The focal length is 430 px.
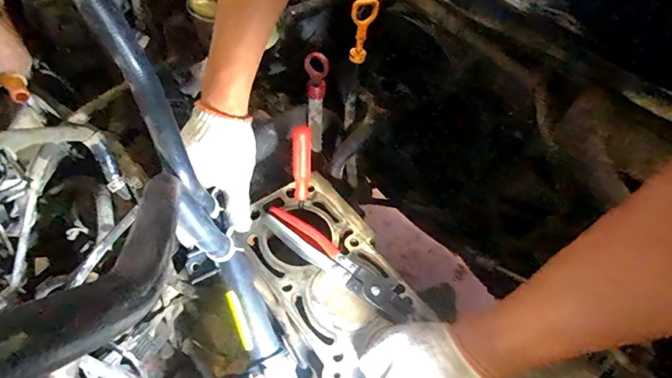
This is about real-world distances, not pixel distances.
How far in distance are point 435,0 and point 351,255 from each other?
1.283ft

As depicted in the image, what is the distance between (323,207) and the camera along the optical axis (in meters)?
0.573

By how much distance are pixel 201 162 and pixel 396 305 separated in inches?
10.48

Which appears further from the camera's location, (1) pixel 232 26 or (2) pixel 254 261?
(2) pixel 254 261

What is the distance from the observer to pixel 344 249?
0.533m

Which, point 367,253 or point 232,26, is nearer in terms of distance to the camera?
point 232,26

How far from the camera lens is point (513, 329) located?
366 millimetres

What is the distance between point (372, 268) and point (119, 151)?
355mm

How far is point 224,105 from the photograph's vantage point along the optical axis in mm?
438

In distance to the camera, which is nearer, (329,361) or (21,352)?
(329,361)

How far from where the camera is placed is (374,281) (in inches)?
19.90

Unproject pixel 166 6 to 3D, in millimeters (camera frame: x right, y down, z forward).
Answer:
(-233, -251, 569)

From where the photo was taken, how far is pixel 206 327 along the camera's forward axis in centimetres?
55.6

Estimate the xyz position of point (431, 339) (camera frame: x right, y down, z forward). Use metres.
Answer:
(0.091, 0.144, 0.422)

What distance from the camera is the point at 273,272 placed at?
51.7 centimetres

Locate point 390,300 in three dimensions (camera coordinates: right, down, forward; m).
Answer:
(0.061, 0.126, 0.496)

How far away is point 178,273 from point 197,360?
0.111 m

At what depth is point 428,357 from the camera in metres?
0.412

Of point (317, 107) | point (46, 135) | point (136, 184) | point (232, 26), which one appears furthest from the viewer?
point (317, 107)

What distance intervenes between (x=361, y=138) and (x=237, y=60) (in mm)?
223

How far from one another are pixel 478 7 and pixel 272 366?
0.539 metres

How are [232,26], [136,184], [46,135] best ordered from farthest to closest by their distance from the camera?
1. [136,184]
2. [46,135]
3. [232,26]

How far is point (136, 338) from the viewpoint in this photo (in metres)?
0.529
